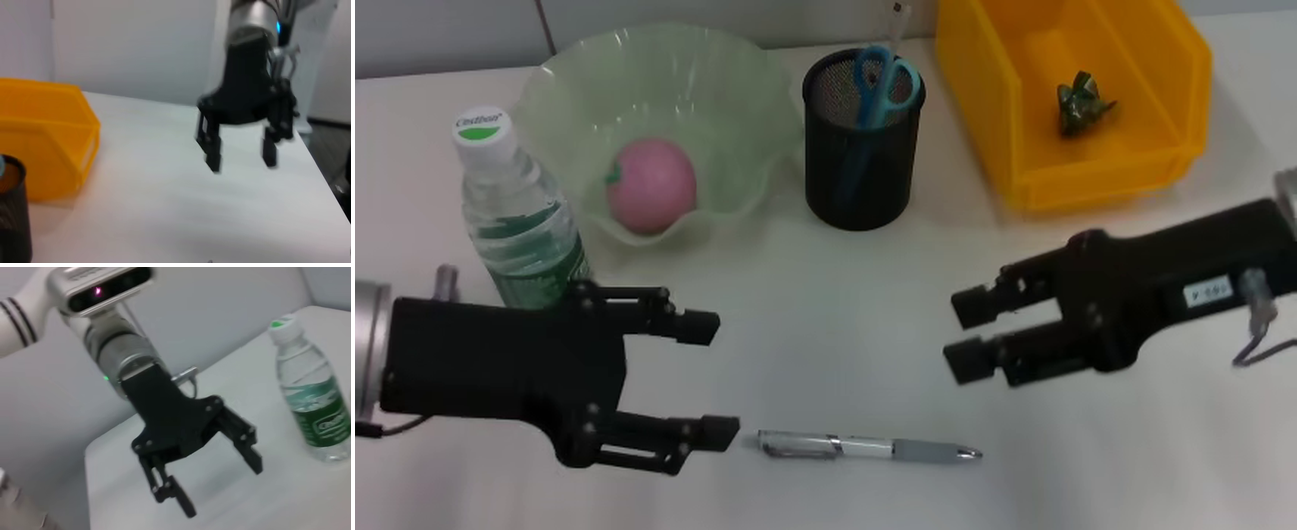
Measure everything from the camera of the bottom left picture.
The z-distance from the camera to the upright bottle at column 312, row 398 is 40 cm.
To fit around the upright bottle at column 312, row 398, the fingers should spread 6 cm.
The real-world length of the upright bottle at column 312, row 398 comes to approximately 18 cm.
